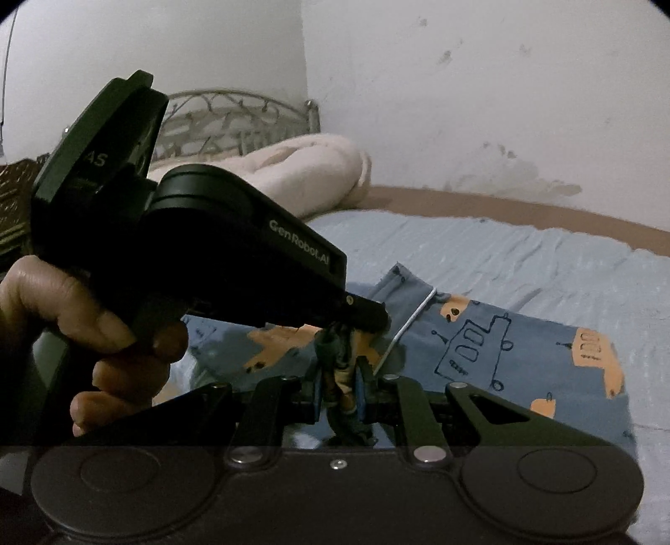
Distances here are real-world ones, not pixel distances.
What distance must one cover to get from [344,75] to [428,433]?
1.980 metres

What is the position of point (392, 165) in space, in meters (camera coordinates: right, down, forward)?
(0.299, -0.670, 1.624)

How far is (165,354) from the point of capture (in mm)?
119

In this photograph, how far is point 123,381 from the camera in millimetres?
102

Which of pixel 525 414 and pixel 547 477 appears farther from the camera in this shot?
pixel 525 414

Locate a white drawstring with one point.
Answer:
[408, 323]

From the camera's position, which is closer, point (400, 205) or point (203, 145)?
point (400, 205)

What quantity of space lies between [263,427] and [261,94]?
74.39 inches

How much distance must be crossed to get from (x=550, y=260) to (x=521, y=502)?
0.474 meters

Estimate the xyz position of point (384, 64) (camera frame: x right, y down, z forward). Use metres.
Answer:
(0.245, -1.204, 1.371)

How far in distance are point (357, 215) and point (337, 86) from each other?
135.5 cm

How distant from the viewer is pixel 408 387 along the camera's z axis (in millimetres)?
88

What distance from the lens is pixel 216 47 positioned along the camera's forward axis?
1217 millimetres

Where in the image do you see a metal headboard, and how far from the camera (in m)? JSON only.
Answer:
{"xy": [218, 112], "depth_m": 1.368}

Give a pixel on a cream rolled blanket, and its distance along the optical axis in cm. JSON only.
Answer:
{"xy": [302, 167], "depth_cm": 76.5}

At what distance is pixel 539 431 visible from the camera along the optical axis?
5.8 cm

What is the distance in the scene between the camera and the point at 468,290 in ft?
1.180

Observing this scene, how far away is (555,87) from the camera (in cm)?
87.5

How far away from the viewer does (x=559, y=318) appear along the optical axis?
270 mm

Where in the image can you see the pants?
(502, 356)

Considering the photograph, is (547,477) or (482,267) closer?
(547,477)
